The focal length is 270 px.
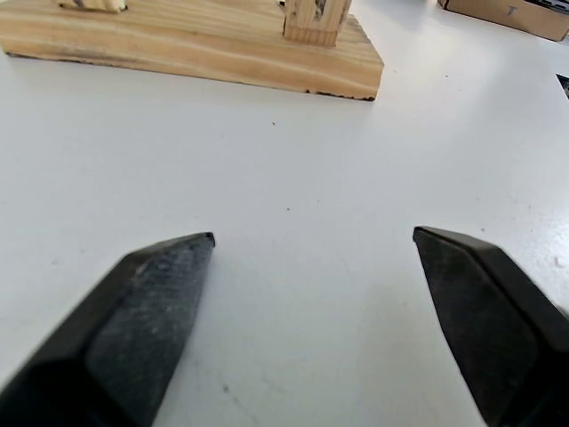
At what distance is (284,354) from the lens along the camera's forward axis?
8.5cm

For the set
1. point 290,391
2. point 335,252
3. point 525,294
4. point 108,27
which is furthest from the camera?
point 108,27

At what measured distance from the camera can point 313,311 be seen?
96 millimetres

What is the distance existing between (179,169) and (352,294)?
98 mm

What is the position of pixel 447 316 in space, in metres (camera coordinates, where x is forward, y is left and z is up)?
(0.076, -0.042, -0.025)

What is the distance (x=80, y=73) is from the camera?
0.561 ft

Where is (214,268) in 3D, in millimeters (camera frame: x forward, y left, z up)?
(100, 30, -15)

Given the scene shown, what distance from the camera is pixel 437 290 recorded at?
0.263 ft

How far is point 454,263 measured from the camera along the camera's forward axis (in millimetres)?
74

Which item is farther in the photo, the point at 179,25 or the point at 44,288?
the point at 179,25

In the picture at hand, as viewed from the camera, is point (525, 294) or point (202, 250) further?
point (202, 250)

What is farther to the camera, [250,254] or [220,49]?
[220,49]

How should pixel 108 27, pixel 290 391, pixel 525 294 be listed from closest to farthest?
pixel 525 294 < pixel 290 391 < pixel 108 27

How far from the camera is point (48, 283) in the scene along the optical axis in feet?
0.297

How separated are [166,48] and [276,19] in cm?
8.5

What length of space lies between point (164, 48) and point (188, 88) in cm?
2.9

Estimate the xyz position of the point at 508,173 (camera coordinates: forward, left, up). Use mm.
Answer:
(166, -130, 34)

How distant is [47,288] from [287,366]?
8.4 centimetres

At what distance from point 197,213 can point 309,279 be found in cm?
5.5

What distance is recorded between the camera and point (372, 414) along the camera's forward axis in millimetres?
78

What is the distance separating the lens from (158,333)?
0.065 meters

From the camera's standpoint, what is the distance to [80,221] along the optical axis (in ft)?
0.348

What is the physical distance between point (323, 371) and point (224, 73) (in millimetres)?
193
